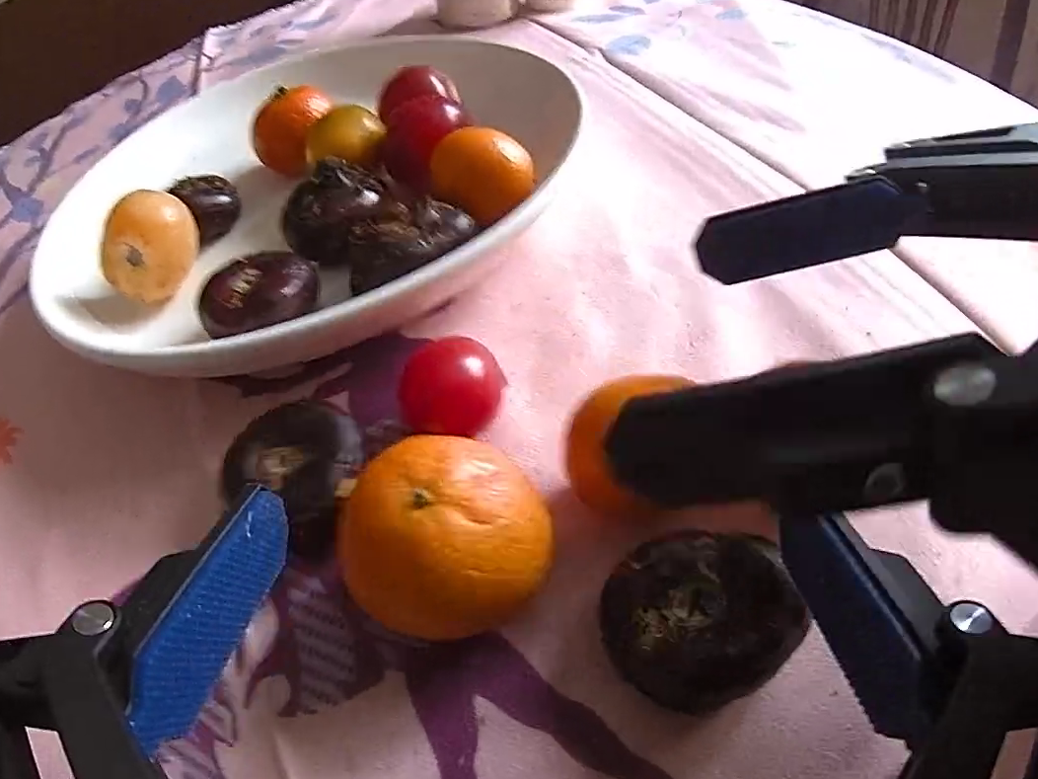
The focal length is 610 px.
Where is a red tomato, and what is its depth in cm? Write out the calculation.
Pixel: (449, 388)
Endpoints: (400, 380), (502, 390)
Span in the image = √((502 - 400)² + (390 - 380)²) = 102 px
Actual span ≈ 2.8 cm
Distance = focal length · actual span / span in the image = 610 · 2.8 / 102 = 16.7 cm
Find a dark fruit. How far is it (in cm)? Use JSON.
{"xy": [701, 615], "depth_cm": 11.2}
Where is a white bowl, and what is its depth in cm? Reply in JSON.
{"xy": [520, 94], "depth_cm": 27.9}
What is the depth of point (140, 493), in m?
0.159
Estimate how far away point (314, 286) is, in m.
0.185
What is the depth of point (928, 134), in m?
0.273
